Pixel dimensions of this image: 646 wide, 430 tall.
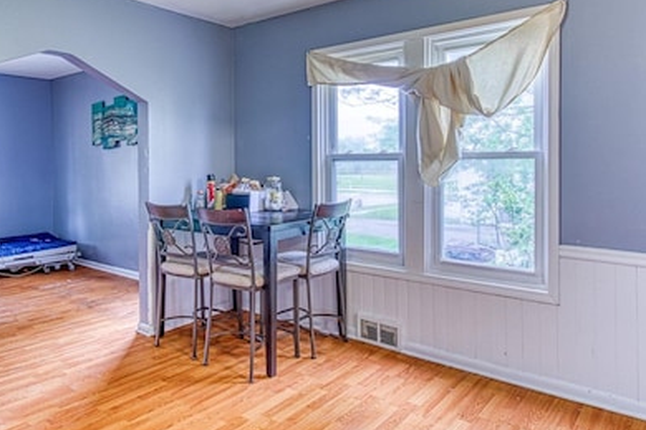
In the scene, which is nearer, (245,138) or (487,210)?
(487,210)

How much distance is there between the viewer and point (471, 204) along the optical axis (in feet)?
10.4

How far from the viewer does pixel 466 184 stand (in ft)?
10.4

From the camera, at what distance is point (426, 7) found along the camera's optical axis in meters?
3.16

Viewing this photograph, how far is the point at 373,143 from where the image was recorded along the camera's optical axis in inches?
138

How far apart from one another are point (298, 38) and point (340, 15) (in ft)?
1.21

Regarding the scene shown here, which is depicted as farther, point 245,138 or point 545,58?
point 245,138

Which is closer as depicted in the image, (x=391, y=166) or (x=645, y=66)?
(x=645, y=66)

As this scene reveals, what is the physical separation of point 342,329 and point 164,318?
1203mm

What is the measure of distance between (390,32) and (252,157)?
1.45m

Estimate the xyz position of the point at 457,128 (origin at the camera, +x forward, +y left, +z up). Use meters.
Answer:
(3.00, -0.75, 0.50)

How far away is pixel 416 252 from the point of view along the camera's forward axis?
3.32 meters

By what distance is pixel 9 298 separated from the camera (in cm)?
430

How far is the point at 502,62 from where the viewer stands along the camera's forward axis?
2.76 meters

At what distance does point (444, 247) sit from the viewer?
10.7 feet

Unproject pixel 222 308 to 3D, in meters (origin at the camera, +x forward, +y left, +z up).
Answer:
(4.10, 0.82, -0.74)

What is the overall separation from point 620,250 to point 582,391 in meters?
0.75

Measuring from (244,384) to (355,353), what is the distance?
828 millimetres

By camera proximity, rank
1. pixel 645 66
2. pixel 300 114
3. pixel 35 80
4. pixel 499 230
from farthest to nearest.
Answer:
pixel 35 80
pixel 300 114
pixel 499 230
pixel 645 66

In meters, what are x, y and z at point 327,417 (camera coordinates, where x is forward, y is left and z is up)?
(2.57, 0.00, -0.96)

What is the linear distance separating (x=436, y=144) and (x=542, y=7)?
34.9 inches

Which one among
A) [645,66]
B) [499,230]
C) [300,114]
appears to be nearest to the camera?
[645,66]

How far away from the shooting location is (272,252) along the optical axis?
118 inches
